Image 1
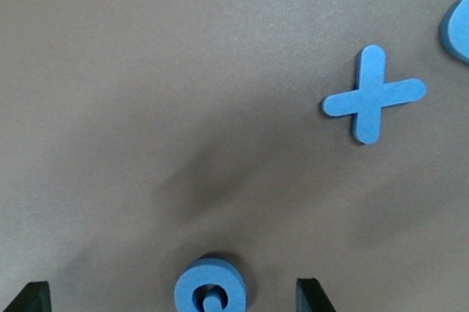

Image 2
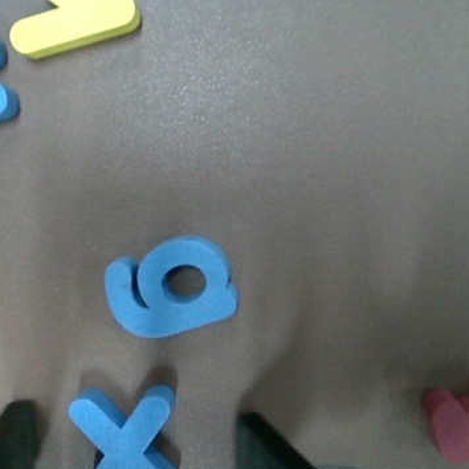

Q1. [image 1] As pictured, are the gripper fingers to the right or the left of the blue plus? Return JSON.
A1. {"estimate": "left"}

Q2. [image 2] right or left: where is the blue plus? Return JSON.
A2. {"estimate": "left"}

